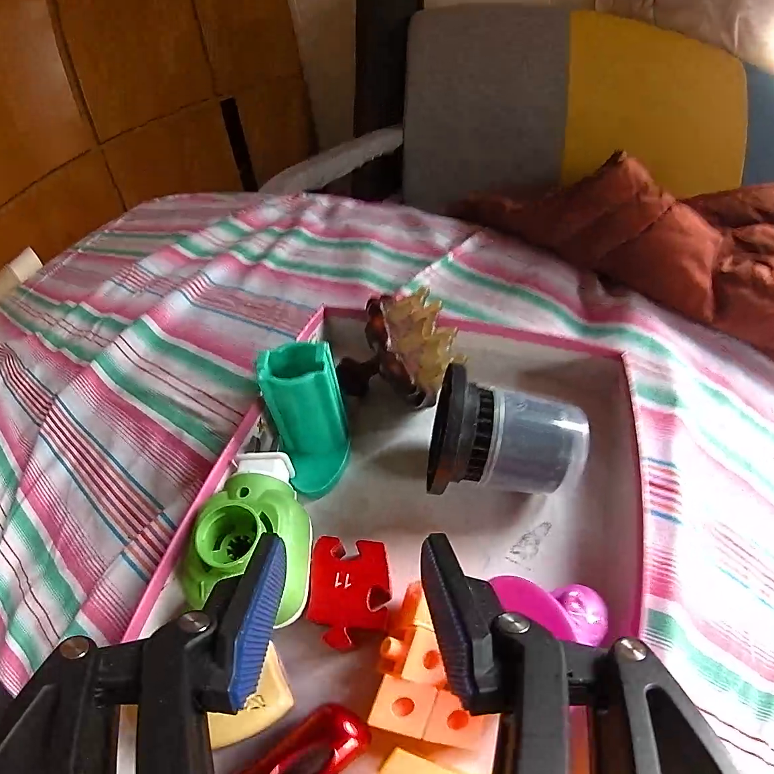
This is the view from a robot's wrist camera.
Q1. Guess how far the orange blocks at (422, 676) is from the lens. Use cm. No need to be exact.
A1. 12cm.

Q2. Which is the far one, the magenta toy at (556, 608) or the pink-rimmed tray at (633, 475)?
A2. The pink-rimmed tray.

Q3. Tell me the width of the teal holder at (304, 418) in the real world. Use cm. No need to be exact.
A3. 4cm.

Q4. What is the Euclidean distance between the magenta toy at (556, 608) and the pink-rimmed tray at (633, 475)? Use cm. No need to be exact.
A4. 9cm.

Q5. Can you estimate how long the teal holder at (304, 418) is? Use cm. No need to be exact.
A5. 7cm.

Q6. In this image, which is closer: the teal holder at (304, 418) or the grey cylinder at (509, 444)?
A6. The grey cylinder.

